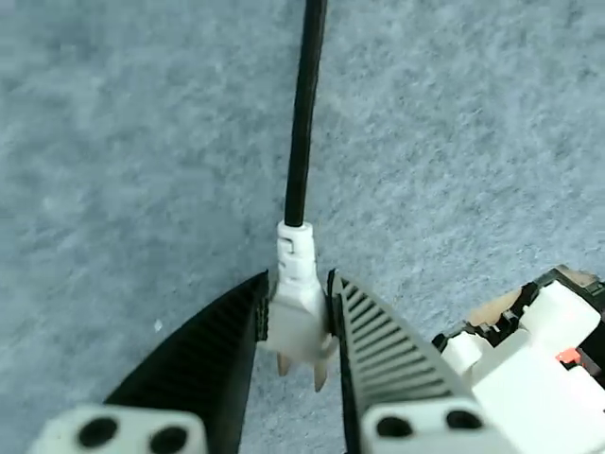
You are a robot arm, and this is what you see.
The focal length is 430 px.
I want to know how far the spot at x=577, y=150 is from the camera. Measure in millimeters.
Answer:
It's 158 millimeters away.
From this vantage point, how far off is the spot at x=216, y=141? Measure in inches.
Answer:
4.1 inches from the camera.
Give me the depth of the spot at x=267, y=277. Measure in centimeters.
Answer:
Depth: 12.8 centimeters.
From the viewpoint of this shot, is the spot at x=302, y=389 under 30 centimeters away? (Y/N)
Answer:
Y
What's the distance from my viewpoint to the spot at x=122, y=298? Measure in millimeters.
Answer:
I'd estimate 123 millimeters.
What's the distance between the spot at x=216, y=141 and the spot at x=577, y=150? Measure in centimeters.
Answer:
Straight line: 13.4 centimeters.
